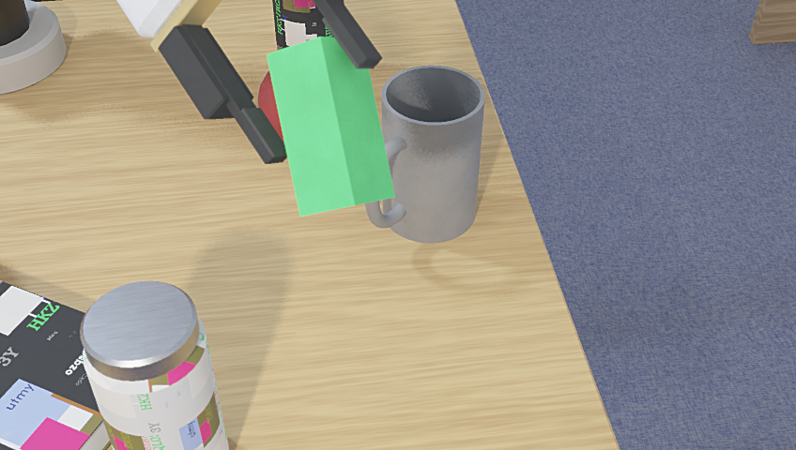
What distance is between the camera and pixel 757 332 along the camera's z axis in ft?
5.87

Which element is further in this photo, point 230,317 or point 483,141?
point 483,141

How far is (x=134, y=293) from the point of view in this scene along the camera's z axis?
1.604ft

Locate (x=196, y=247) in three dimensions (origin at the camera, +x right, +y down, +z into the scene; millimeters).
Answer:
(-147, 16, 698)

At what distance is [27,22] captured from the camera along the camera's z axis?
84.9 cm

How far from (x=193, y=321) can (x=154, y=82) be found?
0.43 metres

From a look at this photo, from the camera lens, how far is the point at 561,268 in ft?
6.26

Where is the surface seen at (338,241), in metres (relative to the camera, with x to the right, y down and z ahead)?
(-0.044, 0.012, 0.703)

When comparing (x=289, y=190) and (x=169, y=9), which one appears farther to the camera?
(x=289, y=190)

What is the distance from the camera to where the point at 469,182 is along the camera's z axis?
0.68 metres

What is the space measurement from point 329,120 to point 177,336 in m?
0.15

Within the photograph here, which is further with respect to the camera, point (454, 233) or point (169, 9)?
point (454, 233)

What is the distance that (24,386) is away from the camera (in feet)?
1.88

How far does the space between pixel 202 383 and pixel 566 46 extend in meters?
2.16

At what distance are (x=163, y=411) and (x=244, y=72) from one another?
17.65 inches

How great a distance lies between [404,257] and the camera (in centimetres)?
69.1

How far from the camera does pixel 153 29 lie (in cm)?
43.5
